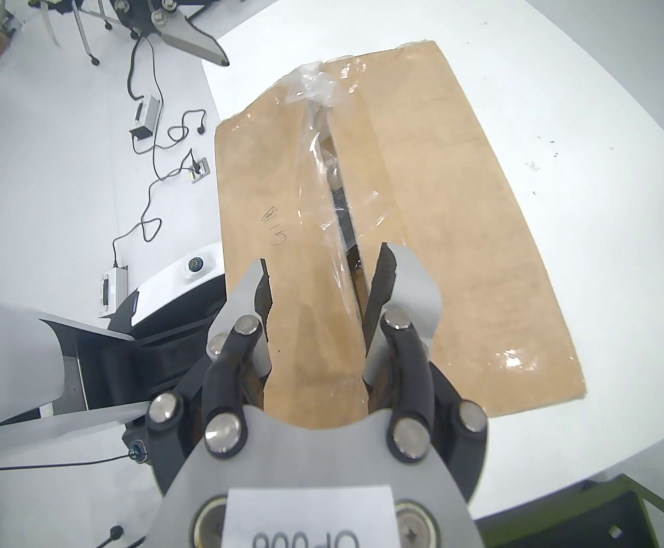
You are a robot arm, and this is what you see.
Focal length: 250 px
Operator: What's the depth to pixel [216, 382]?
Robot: Around 68 millimeters
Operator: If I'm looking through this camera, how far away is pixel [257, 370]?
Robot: Around 80 millimeters
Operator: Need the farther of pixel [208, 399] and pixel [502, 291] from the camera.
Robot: Pixel [502, 291]
